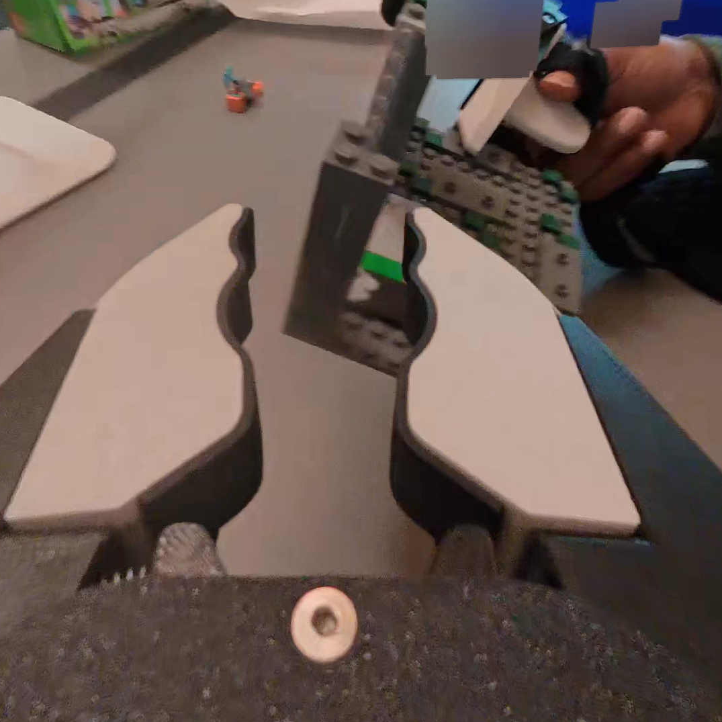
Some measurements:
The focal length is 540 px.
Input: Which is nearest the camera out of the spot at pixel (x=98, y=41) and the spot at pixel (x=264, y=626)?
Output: the spot at pixel (x=264, y=626)
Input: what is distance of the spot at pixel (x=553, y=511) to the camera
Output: roughly 0.069 metres
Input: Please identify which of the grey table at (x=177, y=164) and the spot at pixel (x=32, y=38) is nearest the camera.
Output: the grey table at (x=177, y=164)
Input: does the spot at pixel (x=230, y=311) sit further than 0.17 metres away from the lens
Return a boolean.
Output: false
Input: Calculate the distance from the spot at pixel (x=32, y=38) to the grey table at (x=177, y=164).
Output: roughly 0.274 metres
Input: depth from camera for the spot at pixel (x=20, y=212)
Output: roughly 0.321 metres
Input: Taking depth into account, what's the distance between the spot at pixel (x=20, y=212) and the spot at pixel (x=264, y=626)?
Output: roughly 0.359 metres
